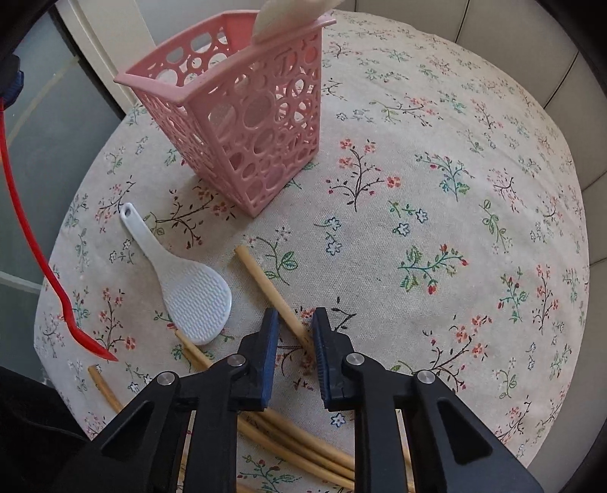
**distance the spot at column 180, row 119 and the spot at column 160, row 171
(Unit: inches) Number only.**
4.7

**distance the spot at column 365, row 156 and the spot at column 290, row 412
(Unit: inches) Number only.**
7.0

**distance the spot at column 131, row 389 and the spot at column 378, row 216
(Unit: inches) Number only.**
8.5

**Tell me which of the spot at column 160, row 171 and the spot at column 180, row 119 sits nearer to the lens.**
spot at column 180, row 119

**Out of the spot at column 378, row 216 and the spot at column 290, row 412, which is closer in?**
spot at column 290, row 412

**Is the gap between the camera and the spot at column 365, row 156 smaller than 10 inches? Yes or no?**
yes

